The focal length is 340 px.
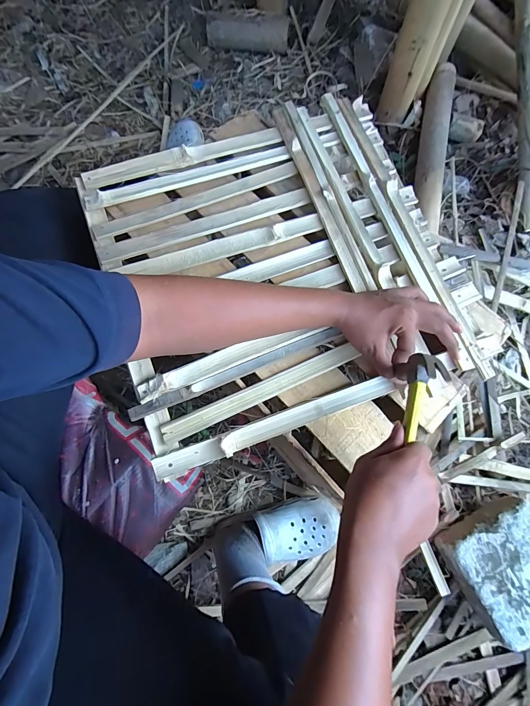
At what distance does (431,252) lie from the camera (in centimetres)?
52.2

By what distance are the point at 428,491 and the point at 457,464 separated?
0.494 m

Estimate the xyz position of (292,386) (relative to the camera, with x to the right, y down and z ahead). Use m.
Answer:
(0.039, 0.046, 0.468)

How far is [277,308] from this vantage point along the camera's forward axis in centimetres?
40.6

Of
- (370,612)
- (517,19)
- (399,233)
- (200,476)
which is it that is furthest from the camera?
(517,19)

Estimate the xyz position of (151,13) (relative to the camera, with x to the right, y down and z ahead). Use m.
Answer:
(-0.388, -1.167, 1.156)

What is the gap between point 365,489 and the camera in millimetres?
325

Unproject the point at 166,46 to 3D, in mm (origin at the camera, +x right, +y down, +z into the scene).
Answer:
(-322, -999, 1096)

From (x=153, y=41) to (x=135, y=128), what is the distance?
1.246 feet

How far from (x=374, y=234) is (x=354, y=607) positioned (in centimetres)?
48.2

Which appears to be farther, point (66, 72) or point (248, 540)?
point (66, 72)

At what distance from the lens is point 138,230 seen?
52.2cm

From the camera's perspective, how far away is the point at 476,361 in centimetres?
45.9

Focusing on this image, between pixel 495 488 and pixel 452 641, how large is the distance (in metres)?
0.321

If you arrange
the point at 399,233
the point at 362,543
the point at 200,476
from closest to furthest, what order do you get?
the point at 362,543 → the point at 399,233 → the point at 200,476

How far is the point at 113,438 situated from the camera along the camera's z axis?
0.541m

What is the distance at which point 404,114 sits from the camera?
984 mm

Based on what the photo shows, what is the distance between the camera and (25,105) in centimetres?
100.8

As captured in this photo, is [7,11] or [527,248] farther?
[7,11]

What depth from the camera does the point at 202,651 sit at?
0.383 metres

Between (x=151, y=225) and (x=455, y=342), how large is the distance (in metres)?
0.469

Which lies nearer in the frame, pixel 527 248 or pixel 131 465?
pixel 131 465

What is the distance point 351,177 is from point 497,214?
2.131 ft
